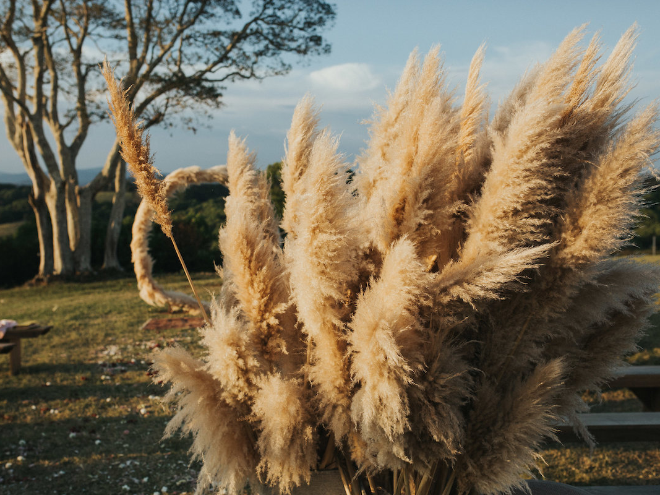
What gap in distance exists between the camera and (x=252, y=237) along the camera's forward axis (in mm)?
806

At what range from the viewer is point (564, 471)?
3.47 m

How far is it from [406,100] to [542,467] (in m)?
3.28

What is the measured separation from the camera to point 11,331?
5.50m

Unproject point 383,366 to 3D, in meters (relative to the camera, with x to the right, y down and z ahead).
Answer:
(0.07, 0.16, 0.70)

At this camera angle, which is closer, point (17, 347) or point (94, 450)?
point (94, 450)

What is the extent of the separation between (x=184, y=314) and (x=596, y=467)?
638 centimetres

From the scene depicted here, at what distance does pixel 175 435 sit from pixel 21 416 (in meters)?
1.48

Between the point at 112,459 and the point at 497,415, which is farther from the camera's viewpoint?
the point at 112,459

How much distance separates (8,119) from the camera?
42.0 feet

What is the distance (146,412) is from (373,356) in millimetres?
4363

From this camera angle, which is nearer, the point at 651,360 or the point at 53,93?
the point at 651,360

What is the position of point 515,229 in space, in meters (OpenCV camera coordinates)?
(0.28, -0.03, 0.76)

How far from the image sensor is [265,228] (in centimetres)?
102

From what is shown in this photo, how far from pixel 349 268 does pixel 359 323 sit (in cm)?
8

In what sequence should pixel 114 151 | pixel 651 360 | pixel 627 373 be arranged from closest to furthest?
pixel 627 373 → pixel 651 360 → pixel 114 151

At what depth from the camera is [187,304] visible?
5312mm

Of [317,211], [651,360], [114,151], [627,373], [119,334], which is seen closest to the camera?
[317,211]

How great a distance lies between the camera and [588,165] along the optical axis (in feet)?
2.64

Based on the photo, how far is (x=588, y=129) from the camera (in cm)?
78

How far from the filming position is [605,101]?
765mm

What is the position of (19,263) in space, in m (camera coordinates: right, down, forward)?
(-9.77, 0.52, 15.55)

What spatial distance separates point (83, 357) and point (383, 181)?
627 centimetres
